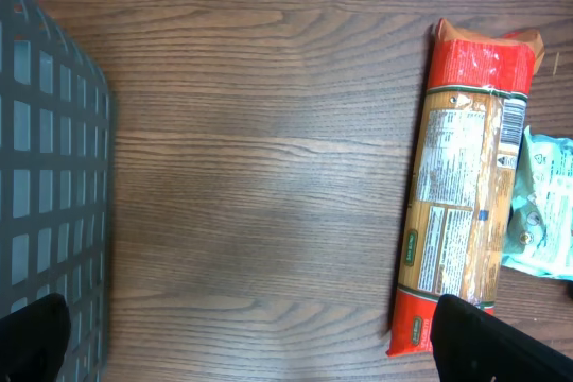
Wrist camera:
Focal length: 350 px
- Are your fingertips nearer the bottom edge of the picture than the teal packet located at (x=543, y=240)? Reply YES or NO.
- YES.
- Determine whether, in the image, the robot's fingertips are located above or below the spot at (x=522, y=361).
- In the image, the robot's fingertips are above the spot at (x=522, y=361).
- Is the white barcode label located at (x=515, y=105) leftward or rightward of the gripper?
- Right!
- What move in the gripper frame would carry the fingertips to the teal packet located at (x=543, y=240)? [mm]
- Move 257mm to the right, 93mm down and 174mm forward.
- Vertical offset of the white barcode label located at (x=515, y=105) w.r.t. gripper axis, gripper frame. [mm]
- Shift 11mm up to line up.
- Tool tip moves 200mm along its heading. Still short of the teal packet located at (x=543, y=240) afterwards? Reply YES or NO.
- NO
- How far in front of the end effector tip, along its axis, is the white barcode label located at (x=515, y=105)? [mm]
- Roughly 220mm.
